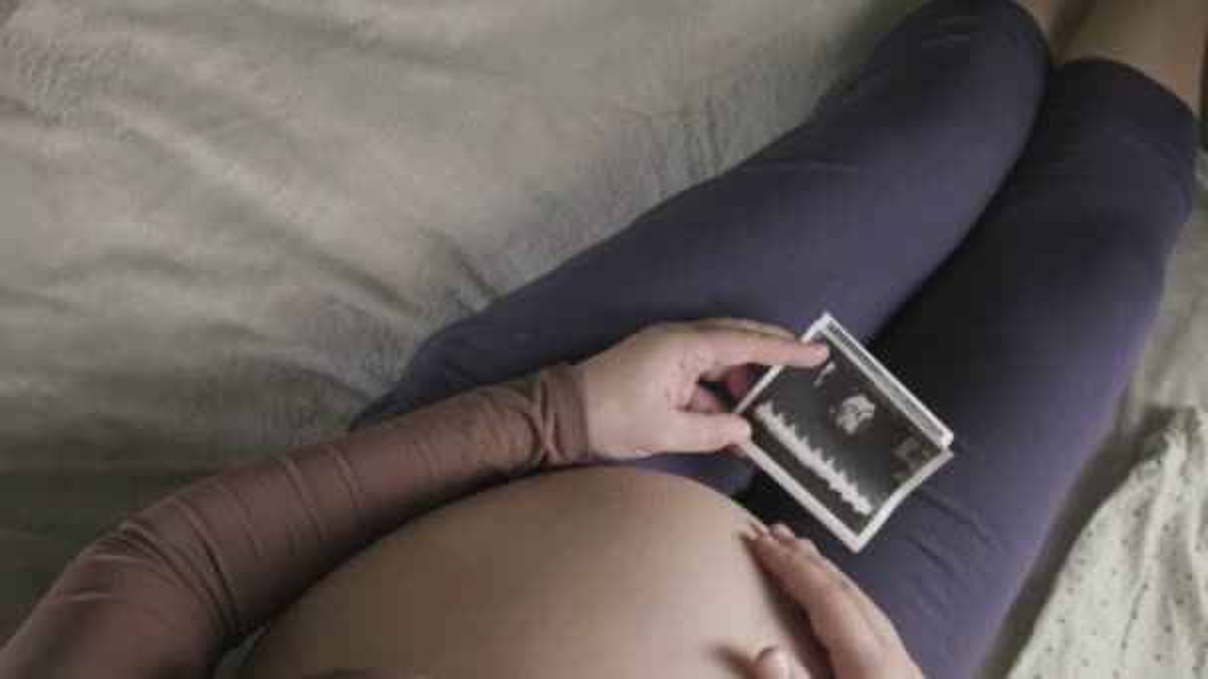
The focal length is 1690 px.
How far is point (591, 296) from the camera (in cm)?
96.1
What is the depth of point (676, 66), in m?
1.197
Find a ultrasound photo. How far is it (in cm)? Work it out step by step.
Pixel: (843, 437)
Edges: (781, 370), (901, 499)
Span in the image = sqrt((901 - 781)^2 + (499 - 370)^2) = 176 px
True span ≈ 10.0 cm
Depth = focal length * true span / span in the image = 1690 * 10.0 / 176 = 96.0 cm
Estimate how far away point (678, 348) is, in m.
0.908
